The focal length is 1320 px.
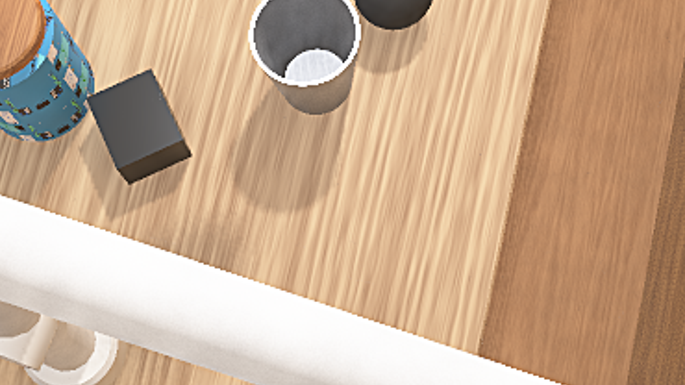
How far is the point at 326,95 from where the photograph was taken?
95.8 cm

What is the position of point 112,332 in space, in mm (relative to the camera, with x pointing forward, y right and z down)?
(549, -96, 59)

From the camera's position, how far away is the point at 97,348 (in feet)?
3.073

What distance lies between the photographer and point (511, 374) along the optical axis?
564 millimetres

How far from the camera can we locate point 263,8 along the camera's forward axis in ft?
3.082

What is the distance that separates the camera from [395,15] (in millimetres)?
981

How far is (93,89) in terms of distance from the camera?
102.0 centimetres

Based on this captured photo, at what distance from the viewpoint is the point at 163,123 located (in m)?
0.975

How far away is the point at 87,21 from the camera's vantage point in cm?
104.6

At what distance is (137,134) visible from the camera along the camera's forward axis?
97.4 centimetres
